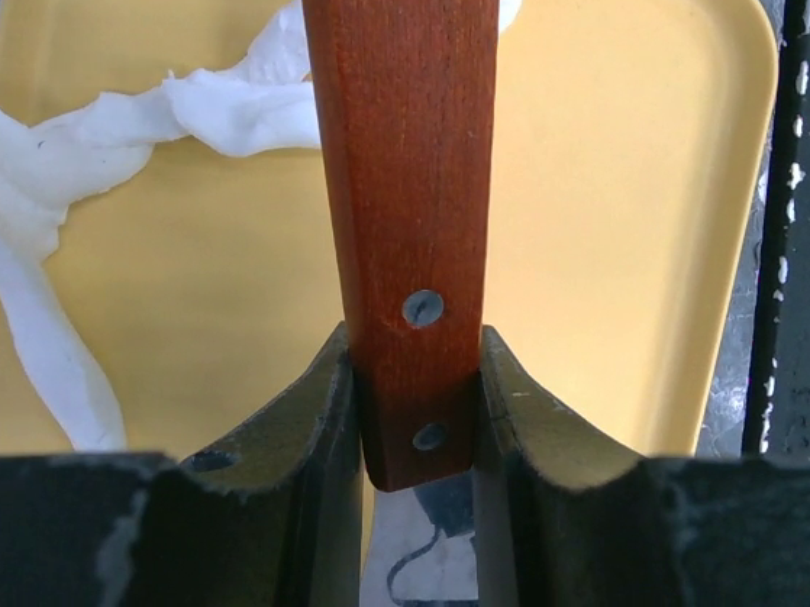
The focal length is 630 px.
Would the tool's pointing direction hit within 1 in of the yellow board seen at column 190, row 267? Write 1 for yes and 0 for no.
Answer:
0
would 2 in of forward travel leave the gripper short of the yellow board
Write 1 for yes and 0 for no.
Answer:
0
